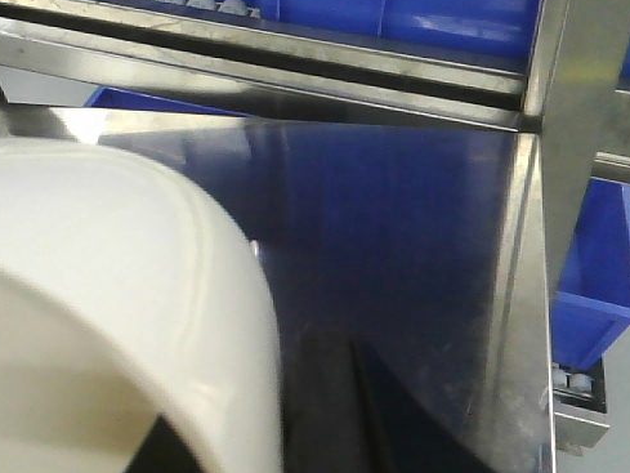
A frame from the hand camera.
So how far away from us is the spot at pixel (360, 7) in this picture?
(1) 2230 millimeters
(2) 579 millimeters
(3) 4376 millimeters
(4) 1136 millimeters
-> (2)
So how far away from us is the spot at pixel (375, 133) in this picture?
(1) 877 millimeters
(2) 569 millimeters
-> (2)
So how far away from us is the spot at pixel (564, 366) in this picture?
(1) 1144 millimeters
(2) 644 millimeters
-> (1)
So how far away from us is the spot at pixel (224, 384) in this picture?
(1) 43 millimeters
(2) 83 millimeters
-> (2)
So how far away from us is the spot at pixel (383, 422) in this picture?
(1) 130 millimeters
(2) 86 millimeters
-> (2)
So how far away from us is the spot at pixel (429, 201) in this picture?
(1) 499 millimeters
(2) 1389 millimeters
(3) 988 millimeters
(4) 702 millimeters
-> (1)
